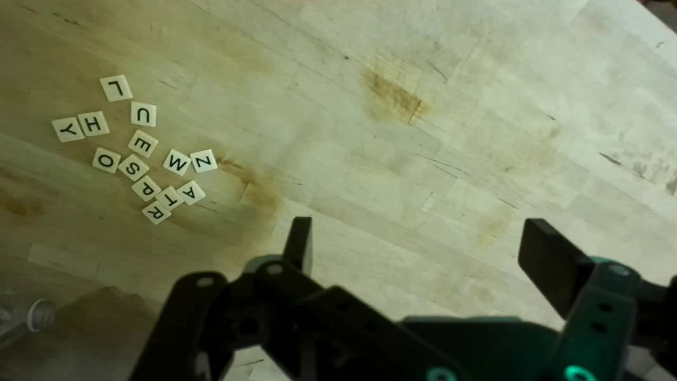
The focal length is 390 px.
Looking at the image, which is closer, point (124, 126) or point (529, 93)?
point (124, 126)

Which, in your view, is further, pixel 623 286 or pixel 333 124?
pixel 333 124

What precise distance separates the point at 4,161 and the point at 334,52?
0.953ft

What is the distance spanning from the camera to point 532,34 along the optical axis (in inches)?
13.17

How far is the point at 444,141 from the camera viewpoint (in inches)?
14.37

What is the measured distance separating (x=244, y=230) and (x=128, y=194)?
0.350ft

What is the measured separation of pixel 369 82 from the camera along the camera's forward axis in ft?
1.097

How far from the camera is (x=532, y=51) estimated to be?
340mm

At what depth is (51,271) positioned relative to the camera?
0.372 m

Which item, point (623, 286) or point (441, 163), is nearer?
point (623, 286)

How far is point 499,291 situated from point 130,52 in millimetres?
441

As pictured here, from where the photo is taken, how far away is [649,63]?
0.358 m

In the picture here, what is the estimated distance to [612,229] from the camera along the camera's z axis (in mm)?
435

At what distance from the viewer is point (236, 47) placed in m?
0.310

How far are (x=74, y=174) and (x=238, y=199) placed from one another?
0.455ft

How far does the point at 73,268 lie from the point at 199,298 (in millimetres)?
353

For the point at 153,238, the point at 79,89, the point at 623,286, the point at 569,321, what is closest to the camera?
the point at 569,321

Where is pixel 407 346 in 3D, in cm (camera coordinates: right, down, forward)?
(1.3, 3.0, 7.6)

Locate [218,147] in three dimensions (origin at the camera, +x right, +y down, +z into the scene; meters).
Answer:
(-0.109, -0.039, 0.342)

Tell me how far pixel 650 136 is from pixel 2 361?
704mm

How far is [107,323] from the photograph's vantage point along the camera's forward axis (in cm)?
40.3

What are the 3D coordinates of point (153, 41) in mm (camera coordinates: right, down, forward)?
(-146, -117, 302)

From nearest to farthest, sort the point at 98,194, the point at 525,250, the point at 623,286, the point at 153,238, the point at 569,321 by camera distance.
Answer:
the point at 569,321 → the point at 623,286 → the point at 525,250 → the point at 98,194 → the point at 153,238
